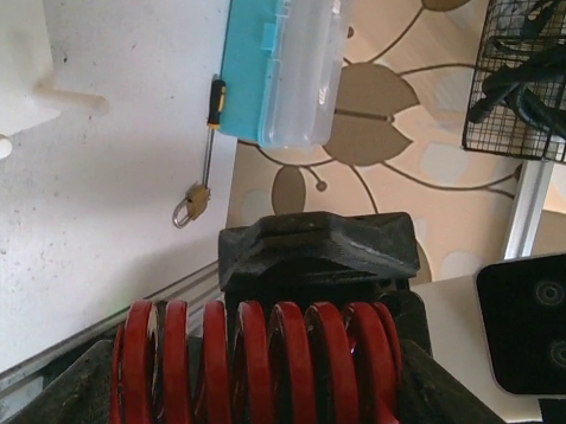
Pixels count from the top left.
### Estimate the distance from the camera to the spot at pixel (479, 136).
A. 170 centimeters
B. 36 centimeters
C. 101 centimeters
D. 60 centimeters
D

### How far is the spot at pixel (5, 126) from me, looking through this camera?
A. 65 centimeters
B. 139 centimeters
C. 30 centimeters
C

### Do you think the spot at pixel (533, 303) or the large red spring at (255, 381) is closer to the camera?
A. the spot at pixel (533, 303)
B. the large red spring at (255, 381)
B

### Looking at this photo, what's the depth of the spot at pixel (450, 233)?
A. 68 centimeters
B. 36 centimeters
A

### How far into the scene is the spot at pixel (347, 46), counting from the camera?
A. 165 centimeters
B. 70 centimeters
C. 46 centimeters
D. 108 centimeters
B

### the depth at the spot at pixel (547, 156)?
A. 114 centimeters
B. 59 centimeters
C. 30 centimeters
B

